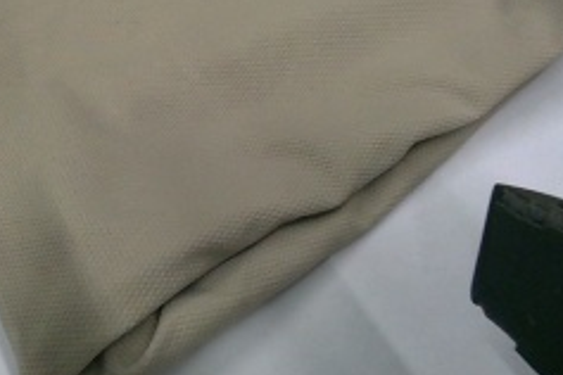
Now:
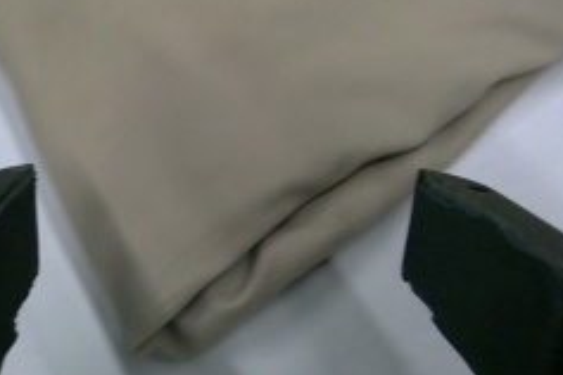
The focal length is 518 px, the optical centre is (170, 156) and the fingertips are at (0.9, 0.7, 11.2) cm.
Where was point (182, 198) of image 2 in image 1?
[92, 256]
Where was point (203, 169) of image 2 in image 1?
[116, 227]
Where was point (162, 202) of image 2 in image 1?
[73, 260]
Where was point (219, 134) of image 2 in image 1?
[137, 191]
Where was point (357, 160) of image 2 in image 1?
[273, 221]
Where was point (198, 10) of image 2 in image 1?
[131, 67]
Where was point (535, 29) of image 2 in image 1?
[455, 90]
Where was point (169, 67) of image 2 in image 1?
[96, 124]
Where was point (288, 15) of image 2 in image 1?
[218, 73]
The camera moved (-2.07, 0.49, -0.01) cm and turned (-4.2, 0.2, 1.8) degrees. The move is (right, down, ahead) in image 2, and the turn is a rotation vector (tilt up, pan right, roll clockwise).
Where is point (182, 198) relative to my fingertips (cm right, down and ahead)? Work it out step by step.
In image 1: (92, 256)
Lens distortion: small
Corrected for the turn = (92, 256) rotated by (4.2, -0.2, -1.8) degrees = (94, 220)
Disparity in x = 94 − 182 = -88 px
Pixels from centre = 94 − 170 = -76 px
Depth = (focal length × move right − pixels from centre × move ahead) ÷ disparity = (518 × (-2.07) − (-76) × (-0.01)) ÷ (-88) = (-1072.26 − 0.76) ÷ (-88) = -1073.02 ÷ (-88) = 12.2 cm
Right of the camera = (x − centre x) × depth ÷ focal length = (182 − 170) × 12.2 ÷ 518 = 0.3 cm
Down from the camera = (y − centre y) × depth ÷ focal length = (198 − 156) × 12.2 ÷ 518 = 1.0 cm
From the fingertips = (right, down, depth) − fingertips = (0.3, 1.0, 12.2) − (0.9, 0.7, 11.2) = (-0.6, 0.3, 1.0) cm
Would closing now pinch that exact spot? maybe
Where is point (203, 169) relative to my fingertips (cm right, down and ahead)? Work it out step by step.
In image 1: (116, 227)
Lens distortion: small
Corrected for the turn = (116, 227) rotated by (4.2, -0.2, -1.8) degrees = (116, 190)
Disparity in x = 116 − 203 = -87 px
Pixels from centre = 116 − 170 = -54 px
Depth = (focal length × move right − pixels from centre × move ahead) ÷ disparity = (518 × (-2.07) − (-54) × (-0.01)) ÷ (-87) = (-1072.26 − 0.54) ÷ (-87) = -1072.8 ÷ (-87) = 12.3 cm
Right of the camera = (x − centre x) × depth ÷ focal length = (203 − 170) × 12.3 ÷ 518 = 0.8 cm
Down from the camera = (y − centre y) × depth ÷ focal length = (169 − 156) × 12.3 ÷ 518 = 0.3 cm
From the fingertips = (right, down, depth) − fingertips = (0.8, 0.3, 12.3) − (0.9, 0.7, 11.2) = (-0.1, -0.4, 1.1) cm
Would closing now pinch that exact spot? maybe
